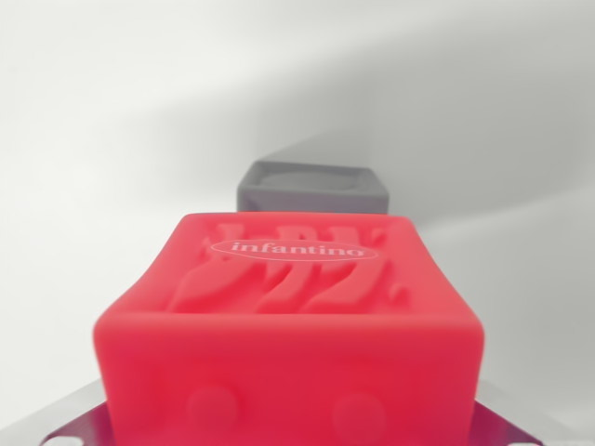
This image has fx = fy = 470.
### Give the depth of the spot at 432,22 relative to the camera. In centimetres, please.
Roughly 19.7 cm

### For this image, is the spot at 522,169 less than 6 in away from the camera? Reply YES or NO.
NO

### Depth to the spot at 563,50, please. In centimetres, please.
Roughly 19.9 cm

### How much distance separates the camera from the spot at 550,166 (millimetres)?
Roughly 214 mm

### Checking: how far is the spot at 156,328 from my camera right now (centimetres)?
Roughly 6.9 cm

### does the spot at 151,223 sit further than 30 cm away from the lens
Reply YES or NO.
NO

